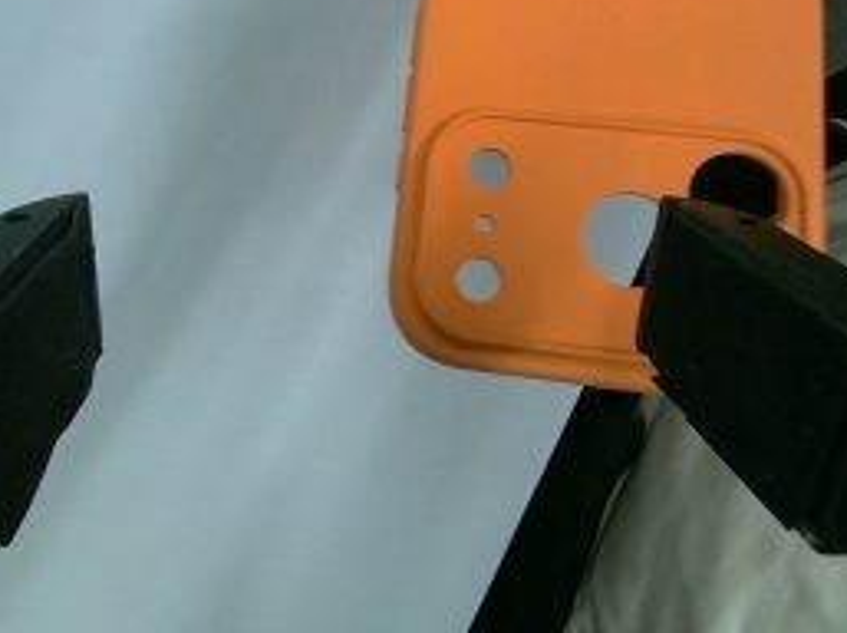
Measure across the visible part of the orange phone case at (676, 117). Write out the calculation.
True size ≈ 7.5 cm
Opposite edges: (407, 117), (822, 117)
Apparent size = 822 - 407 = 415 px
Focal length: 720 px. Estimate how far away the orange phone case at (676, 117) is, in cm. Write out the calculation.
Distance from the camera = focal length * true size / apparent size = 720 * 7.5 / 415 = 13.0 cm
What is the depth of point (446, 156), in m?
0.131
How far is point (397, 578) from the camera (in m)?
0.258
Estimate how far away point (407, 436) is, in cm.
26.2
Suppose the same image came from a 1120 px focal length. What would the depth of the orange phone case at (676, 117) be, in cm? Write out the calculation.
Distance from the camera = focal length * true size / apparent size = 1120 * 7.5 / 415 = 20.2 cm
